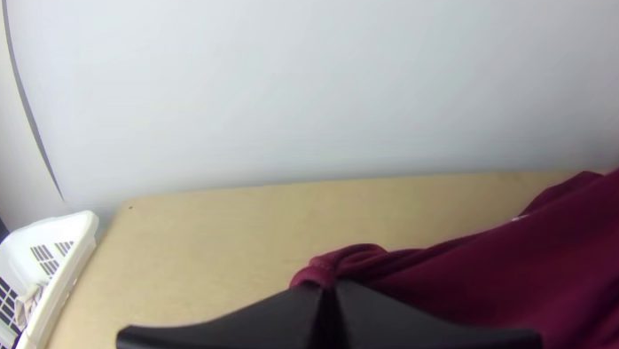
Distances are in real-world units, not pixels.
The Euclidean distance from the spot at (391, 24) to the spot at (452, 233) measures 31 cm.
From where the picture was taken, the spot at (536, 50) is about 39 cm away.
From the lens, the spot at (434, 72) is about 44 cm away.
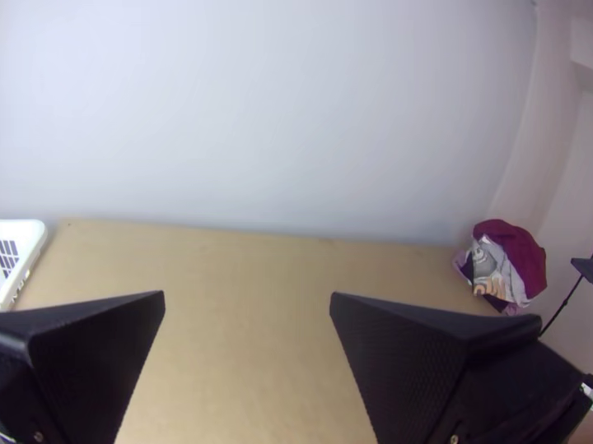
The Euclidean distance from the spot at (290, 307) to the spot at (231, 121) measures 41 cm.
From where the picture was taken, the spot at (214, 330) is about 37 cm away.
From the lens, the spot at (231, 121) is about 59 cm away.
